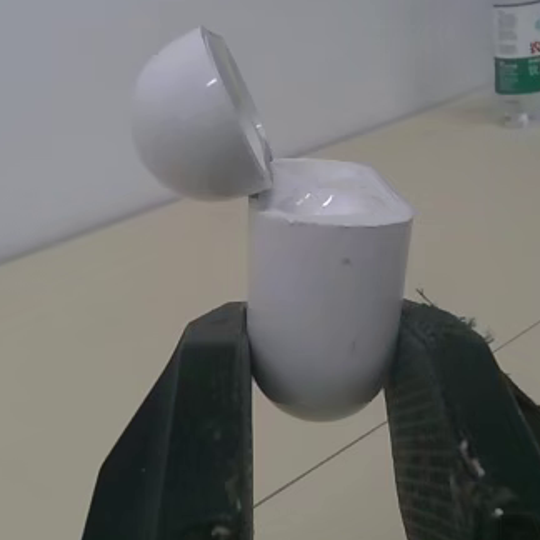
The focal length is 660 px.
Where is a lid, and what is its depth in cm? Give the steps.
Position in the image: (195, 130)
Edges: (163, 47), (223, 197)
Apparent size = √((223 − 163)² + (197 − 47)²) = 162 px
Actual size ≈ 1.9 cm
Distance = focal length × actual size / apparent size = 660 × 1.9 / 162 = 7.7 cm
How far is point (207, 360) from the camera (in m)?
0.076
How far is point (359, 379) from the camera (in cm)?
8.4
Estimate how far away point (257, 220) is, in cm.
8.2
